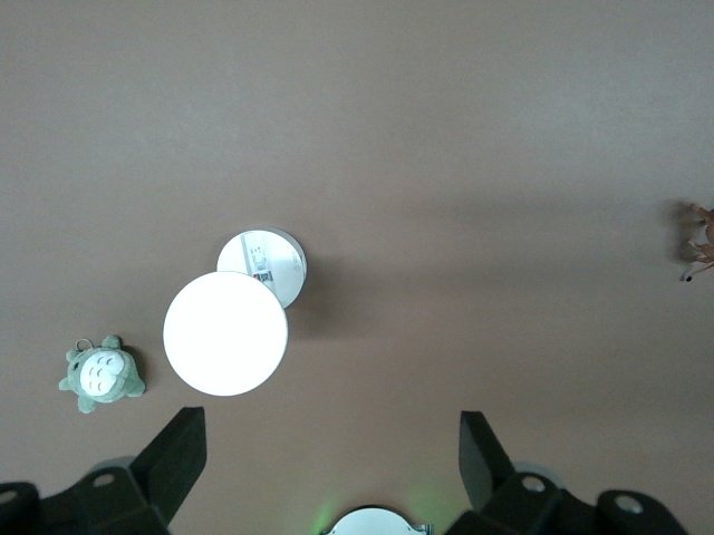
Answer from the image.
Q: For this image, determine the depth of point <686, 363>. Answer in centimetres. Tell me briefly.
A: Point <686, 363> lies at roughly 66.1 centimetres from the camera.
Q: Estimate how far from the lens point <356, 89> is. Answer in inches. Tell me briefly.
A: The range from the camera to point <356, 89> is 22.1 inches.
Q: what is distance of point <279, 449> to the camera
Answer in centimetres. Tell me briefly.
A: The estimated depth of point <279, 449> from the camera is 69.1 centimetres.
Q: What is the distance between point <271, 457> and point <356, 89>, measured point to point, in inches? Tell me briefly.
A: Going straight from point <271, 457> to point <356, 89> covers 22.4 inches.
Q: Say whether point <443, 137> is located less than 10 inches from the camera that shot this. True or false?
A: False.
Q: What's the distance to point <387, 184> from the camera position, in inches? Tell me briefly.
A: From where the picture was taken, point <387, 184> is about 23.3 inches away.
